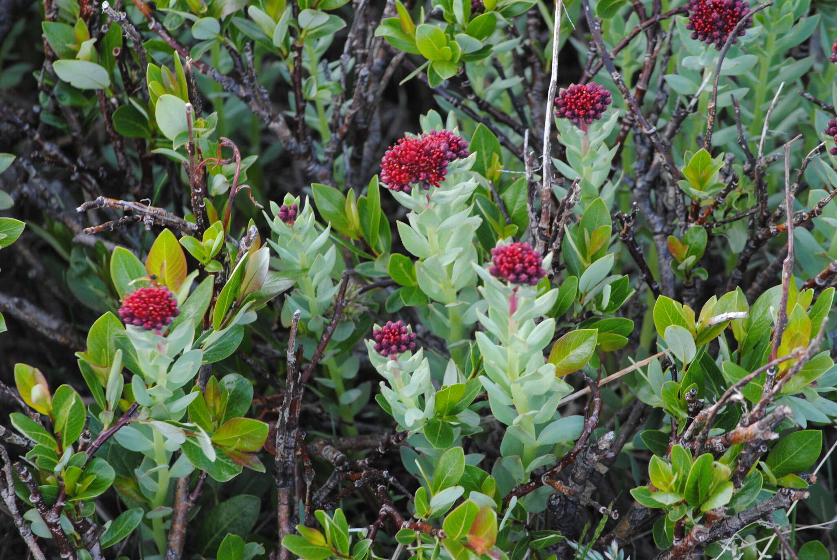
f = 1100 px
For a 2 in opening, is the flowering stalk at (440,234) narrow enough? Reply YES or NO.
YES
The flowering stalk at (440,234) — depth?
0.483 m
